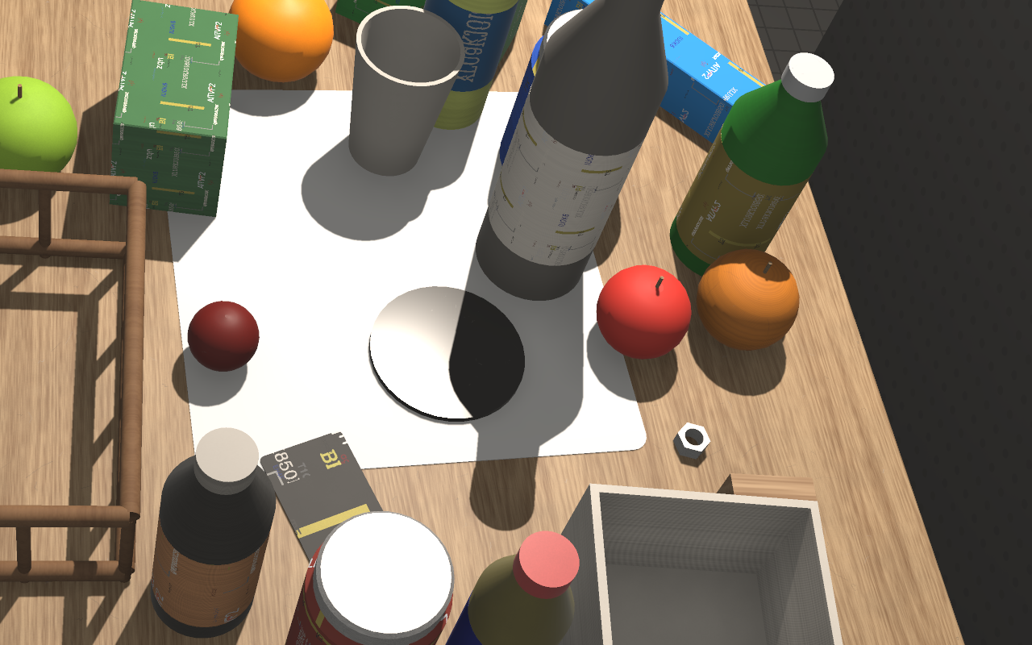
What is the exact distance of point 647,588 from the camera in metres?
0.93

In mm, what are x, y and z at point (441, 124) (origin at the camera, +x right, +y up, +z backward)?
(-53, 141, -1105)

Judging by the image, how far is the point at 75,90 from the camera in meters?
1.05

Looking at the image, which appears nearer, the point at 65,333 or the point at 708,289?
the point at 65,333

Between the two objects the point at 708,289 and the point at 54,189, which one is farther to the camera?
the point at 708,289

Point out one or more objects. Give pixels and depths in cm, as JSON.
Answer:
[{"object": "bottle", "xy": [522, 597], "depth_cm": 75.7}]

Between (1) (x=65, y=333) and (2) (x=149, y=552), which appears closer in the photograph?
(2) (x=149, y=552)

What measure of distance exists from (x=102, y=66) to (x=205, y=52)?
11.6 cm

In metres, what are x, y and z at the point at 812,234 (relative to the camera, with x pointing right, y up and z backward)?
(0.217, 0.065, -1.139)

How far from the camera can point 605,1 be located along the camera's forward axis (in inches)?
34.26

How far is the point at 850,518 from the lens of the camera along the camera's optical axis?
1003mm

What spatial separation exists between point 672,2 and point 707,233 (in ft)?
0.89

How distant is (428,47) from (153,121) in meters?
0.20

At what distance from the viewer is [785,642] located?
35.65 inches

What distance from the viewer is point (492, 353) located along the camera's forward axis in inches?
39.49

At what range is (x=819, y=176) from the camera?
1.62m

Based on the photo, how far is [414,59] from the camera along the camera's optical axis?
105.3cm

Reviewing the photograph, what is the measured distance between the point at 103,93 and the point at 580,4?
0.35m
